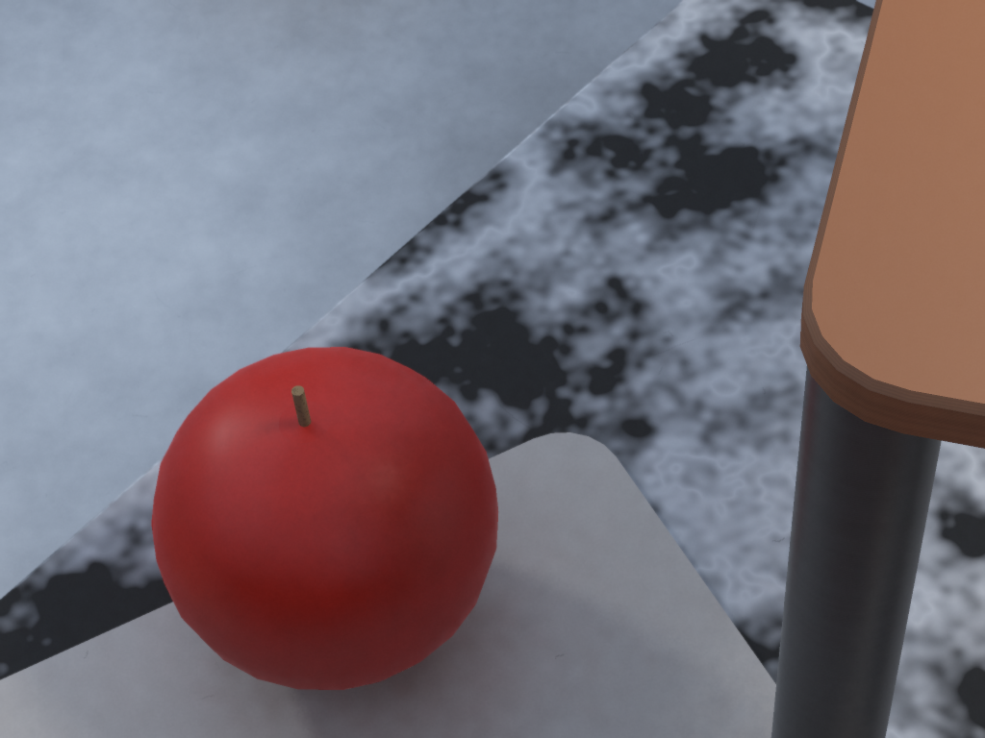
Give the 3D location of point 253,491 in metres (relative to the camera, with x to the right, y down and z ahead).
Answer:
(-0.047, 0.024, 0.392)

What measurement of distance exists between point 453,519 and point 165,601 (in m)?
0.090

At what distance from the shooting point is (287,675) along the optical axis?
15.94 inches

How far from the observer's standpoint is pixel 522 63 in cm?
174.4

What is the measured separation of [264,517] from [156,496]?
0.034 metres

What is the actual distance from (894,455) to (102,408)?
131.9 centimetres

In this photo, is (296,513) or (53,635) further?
(53,635)

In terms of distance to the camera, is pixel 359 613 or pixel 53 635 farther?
pixel 53 635

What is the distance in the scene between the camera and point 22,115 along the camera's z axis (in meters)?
1.743

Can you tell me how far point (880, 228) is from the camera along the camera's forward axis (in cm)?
24.4

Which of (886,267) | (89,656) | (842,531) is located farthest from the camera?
(89,656)

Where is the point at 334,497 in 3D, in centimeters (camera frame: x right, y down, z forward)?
(-3.1, 2.5, 39.0)

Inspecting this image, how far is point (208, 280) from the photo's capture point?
1.608 metres

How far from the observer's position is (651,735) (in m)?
0.425

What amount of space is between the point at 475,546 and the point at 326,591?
0.035 metres

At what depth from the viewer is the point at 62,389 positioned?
154.6 cm

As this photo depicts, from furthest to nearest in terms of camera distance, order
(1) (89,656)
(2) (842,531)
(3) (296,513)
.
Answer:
1. (1) (89,656)
2. (3) (296,513)
3. (2) (842,531)

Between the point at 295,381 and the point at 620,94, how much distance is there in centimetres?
18.1

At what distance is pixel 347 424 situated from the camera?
1.305 ft

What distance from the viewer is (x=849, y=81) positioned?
0.549m

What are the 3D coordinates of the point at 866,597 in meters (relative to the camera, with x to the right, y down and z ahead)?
(0.054, 0.033, 0.288)

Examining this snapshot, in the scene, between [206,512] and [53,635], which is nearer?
[206,512]

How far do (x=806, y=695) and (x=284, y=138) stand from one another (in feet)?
4.694
